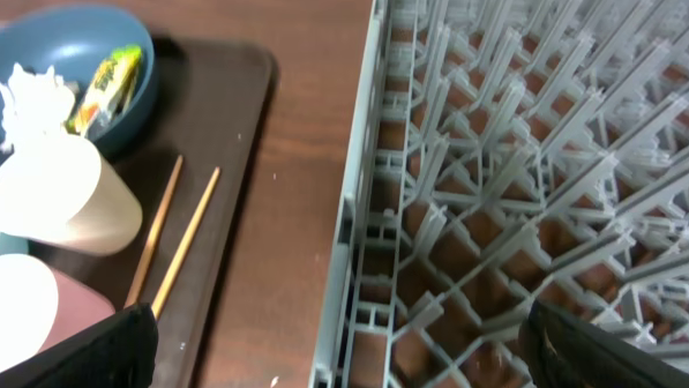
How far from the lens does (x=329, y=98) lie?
0.38m

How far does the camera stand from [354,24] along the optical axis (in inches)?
16.87

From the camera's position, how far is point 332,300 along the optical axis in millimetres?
198

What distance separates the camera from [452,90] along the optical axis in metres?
0.37

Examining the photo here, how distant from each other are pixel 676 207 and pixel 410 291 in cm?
22.7

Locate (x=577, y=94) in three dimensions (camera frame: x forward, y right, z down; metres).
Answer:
(0.354, 0.218, -0.093)

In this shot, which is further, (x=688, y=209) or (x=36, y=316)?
(x=688, y=209)

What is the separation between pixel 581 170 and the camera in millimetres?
263

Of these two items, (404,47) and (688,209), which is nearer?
(688,209)

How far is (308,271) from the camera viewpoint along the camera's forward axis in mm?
305

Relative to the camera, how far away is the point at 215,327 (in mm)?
287

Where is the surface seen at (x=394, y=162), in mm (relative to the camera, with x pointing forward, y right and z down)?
(335, 44, -28)

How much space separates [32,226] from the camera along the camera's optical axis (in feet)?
0.78

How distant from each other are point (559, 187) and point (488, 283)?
9.2 cm

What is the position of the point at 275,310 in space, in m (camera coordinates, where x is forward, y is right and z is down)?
(0.292, -0.054, 0.091)

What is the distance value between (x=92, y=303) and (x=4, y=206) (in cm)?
8.7

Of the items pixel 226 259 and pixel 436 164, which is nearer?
pixel 436 164

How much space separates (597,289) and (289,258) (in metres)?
0.24

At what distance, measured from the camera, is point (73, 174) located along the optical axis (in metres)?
0.25

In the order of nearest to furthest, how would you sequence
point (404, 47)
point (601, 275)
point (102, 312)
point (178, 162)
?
point (102, 312) < point (601, 275) < point (178, 162) < point (404, 47)

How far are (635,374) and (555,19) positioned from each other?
35.9 centimetres

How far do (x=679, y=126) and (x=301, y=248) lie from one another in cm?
35.0

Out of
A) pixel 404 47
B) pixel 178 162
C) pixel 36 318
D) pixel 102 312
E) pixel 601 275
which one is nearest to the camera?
pixel 36 318
